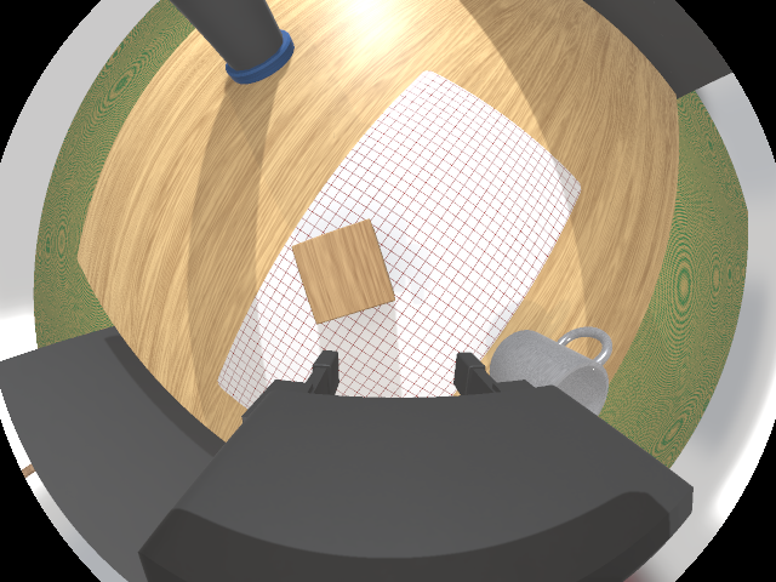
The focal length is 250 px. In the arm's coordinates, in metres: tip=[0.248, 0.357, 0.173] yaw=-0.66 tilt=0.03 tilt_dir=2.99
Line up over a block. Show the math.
Block: pixel (343, 272)
Where the gripper would land: (394, 326)
Offset right in the picture ~ -0.036 m
Offset up in the picture ~ 0.049 m
Picture right, in the arm's axes = (cos(yaw), sin(yaw)) = (cos(-0.66), sin(-0.66)) = (0.790, -0.613)
Picture up, in the arm's axes = (-sin(yaw), cos(yaw)) = (0.613, 0.790)
Move = offset right * picture right + offset up * picture up = -0.036 * (0.790, -0.613) + 0.049 * (0.613, 0.790) = (0.002, 0.061) m
Goal = tip + move = (0.248, 0.357) + (0.002, 0.061) = (0.250, 0.418) m
Length of the move = sqrt(0.002**2 + 0.061**2) = 0.061 m
Already lined up (within 0.02 m)? 0.061 >= 0.02, so no
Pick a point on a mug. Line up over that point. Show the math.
Mug: pixel (555, 364)
Where the gripper would land: (394, 326)
Offset right in the picture ~ 0.116 m
Offset up in the picture ~ -0.010 m
Picture right, in the arm's axes = (cos(yaw), sin(yaw)) = (cos(-0.66), sin(-0.66)) = (0.790, -0.613)
Picture up, in the arm's axes = (-sin(yaw), cos(yaw)) = (0.613, 0.790)
Move = offset right * picture right + offset up * picture up = 0.116 * (0.790, -0.613) + (-0.010) * (0.613, 0.790) = (0.086, -0.079) m
Goal = tip + move = (0.248, 0.357) + (0.086, -0.079) = (0.334, 0.278) m
Length of the move = sqrt(0.086**2 + (-0.079)**2) = 0.117 m
Already lined up (within 0.02 m)? 0.117 >= 0.02, so no
